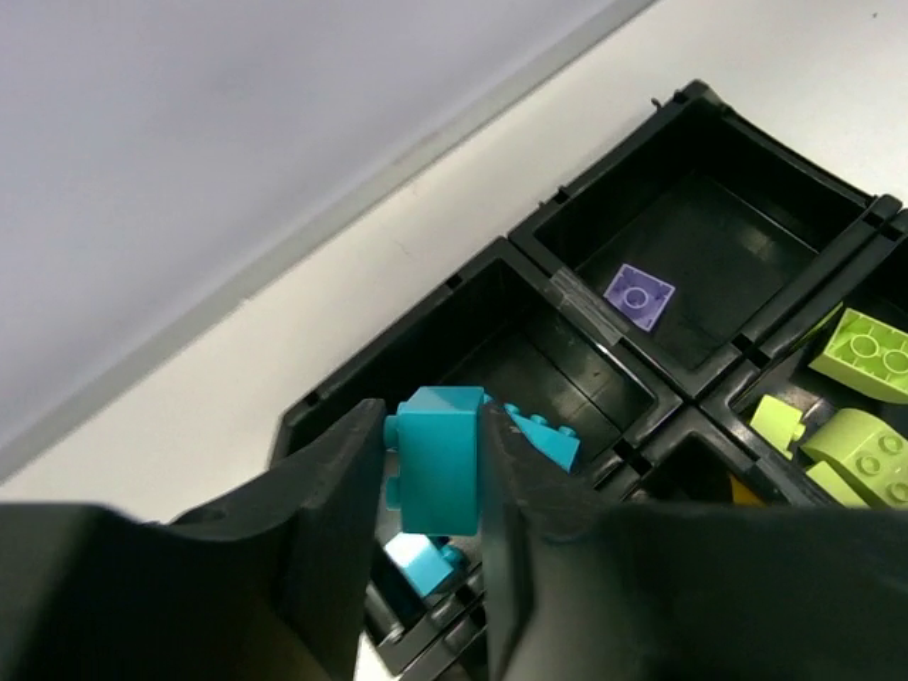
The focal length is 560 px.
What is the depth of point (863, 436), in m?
0.270
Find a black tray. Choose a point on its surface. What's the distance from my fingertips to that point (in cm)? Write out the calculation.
Where the fingertips would meet: pixel (428, 412), depth ≈ 14.9 cm
Black tray: pixel (698, 202), depth ≈ 35.3 cm
Ahead = object depth - fingertip depth = 35.3 - 14.9 = 20.4 cm
Right of the fingertips ≈ 16.6 cm
Down from the fingertips ≈ -11.1 cm
Straight-line distance = √(ahead² + right² + down²) = √(20.4² + 16.6² + (-11.1)²) = 28.5 cm
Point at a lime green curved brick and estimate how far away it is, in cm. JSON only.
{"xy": [856, 443], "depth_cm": 27.0}
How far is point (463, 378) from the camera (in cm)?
33.4
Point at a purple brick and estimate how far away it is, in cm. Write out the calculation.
Pixel: (639, 294)
Edge pixels: (611, 280), (662, 310)
Span in the image = √((662 - 611)² + (310 - 280)²) = 59 px
Real span ≈ 3.2 cm
Distance = focal length · real span / span in the image = 560 · 3.2 / 59 = 30.4 cm
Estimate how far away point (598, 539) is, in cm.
4.1
